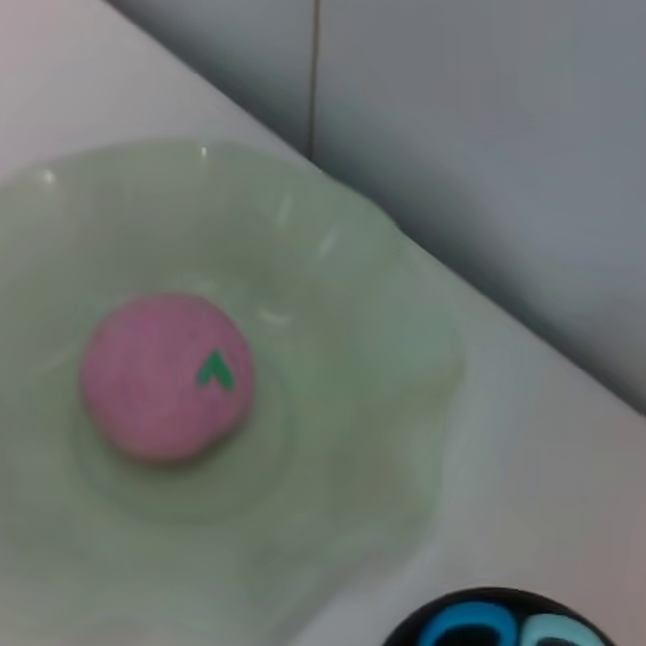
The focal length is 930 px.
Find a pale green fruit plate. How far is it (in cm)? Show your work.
Location: (66, 537)
Edges: (150, 625), (178, 143)
Size in pixels = sqrt((178 - 150)**2 + (625 - 143)**2) = 483 px
Real size ~ 19.8 cm
Depth = focal length * real size / size in pixels = 930 * 19.8 / 483 = 38.1 cm
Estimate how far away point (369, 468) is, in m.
0.383
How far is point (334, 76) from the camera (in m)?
0.445
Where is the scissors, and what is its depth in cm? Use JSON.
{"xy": [536, 629], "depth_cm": 25.5}
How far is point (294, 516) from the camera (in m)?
0.378
